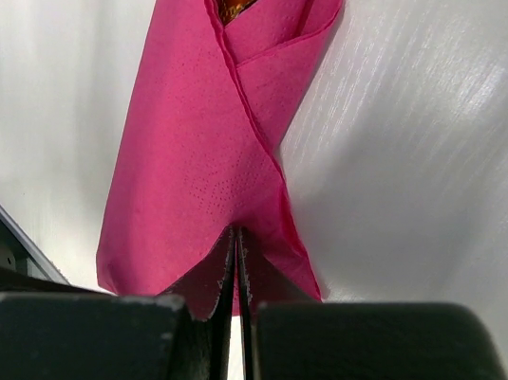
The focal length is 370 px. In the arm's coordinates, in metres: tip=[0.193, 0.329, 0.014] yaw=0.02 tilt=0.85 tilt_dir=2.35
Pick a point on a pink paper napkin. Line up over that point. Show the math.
Pink paper napkin: pixel (218, 89)
Where the gripper would land: (241, 234)
Offset right in the image ≈ 0.003 m
Offset up in the image ≈ 0.057 m
Image right, in the arm's axes = (cos(yaw), sin(yaw)) = (cos(0.02), sin(0.02)) = (1.000, 0.020)
Image up, in the arm's axes = (-sin(yaw), cos(yaw)) = (-0.020, 1.000)
Move = offset right · image right + offset up · image up = 0.003 · (1.000, 0.020) + 0.057 · (-0.020, 1.000) = (0.002, 0.057) m
New position = tip + move = (0.193, 0.329) + (0.002, 0.057) = (0.195, 0.386) m
Length of the move = √(0.002² + 0.057²) = 0.057 m
Lined up to begin with (within 0.02 m)? 0.057 ≥ 0.02, so no
